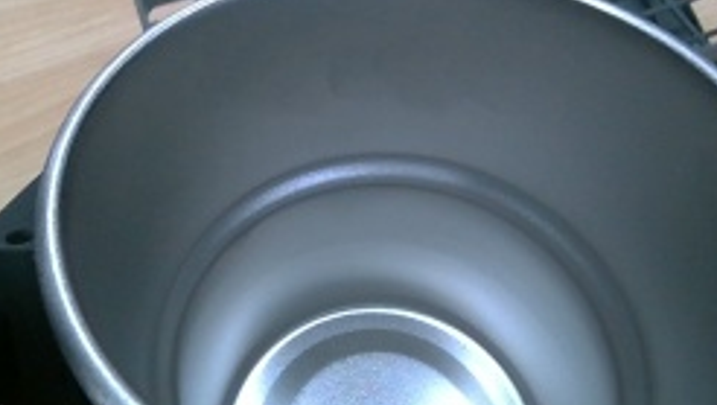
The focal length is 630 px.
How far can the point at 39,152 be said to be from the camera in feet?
0.95

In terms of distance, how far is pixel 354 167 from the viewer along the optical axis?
11.5 centimetres

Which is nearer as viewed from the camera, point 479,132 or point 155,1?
point 479,132

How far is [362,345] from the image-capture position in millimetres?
123

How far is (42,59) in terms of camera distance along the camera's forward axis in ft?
1.03

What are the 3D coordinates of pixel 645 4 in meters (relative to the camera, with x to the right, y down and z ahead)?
(0.128, -0.088, 0.280)

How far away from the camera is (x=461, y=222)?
0.12 m

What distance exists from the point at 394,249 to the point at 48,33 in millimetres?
282

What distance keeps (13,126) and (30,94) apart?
0.063 feet

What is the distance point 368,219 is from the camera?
11.9 cm

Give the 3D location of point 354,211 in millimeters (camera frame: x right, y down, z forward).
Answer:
(-1, 1, 118)

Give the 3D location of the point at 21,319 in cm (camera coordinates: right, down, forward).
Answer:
(-3.9, 1.3, 7.2)

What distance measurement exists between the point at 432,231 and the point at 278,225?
29 mm

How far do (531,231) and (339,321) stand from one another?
0.04 m

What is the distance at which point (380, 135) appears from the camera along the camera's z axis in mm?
111

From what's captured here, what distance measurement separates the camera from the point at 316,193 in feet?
0.38

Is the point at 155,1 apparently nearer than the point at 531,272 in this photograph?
No

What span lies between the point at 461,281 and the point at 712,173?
0.158 feet

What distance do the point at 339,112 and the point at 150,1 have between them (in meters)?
0.12

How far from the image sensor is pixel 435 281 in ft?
0.40
